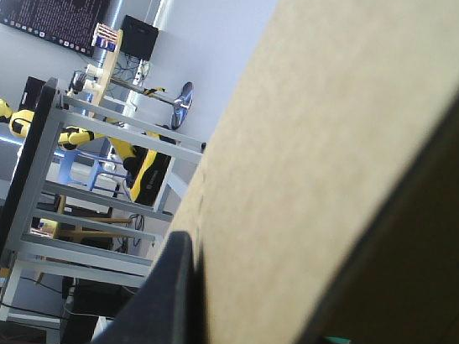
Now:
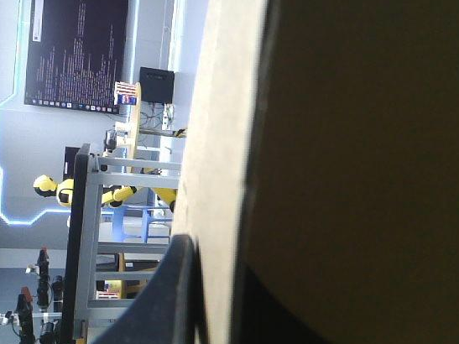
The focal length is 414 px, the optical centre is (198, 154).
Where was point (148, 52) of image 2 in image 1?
[136, 1]
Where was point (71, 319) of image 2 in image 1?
[1, 248]
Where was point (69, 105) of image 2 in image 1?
[42, 34]
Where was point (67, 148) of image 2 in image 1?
[30, 78]
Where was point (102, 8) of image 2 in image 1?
out of view
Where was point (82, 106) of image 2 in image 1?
[55, 39]
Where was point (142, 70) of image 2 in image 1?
[126, 18]
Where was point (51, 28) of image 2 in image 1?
out of view
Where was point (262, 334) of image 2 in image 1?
on the gripper
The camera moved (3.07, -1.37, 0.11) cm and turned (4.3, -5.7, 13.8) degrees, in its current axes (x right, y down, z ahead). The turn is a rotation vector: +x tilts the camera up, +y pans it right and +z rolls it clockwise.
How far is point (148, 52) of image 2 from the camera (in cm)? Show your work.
Match in image 1: (136, 1)
Lens distortion: small
Without the rotation = (136, 1) rotated by (-4.3, 5.7, -13.8) degrees = (149, 50)
Parallax in y = 50 - 52 = -2 px, too small to triangulate
Estimated depth ≈ 609.2 cm
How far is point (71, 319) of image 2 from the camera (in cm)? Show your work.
Match in image 1: (1, 248)
Lens distortion: small
Without the rotation = (1, 248) rotated by (-4.3, 5.7, -13.8) degrees = (76, 316)
Parallax in x = 76 - 71 = 5 px, too small to triangulate
Estimated depth ≈ 222.2 cm
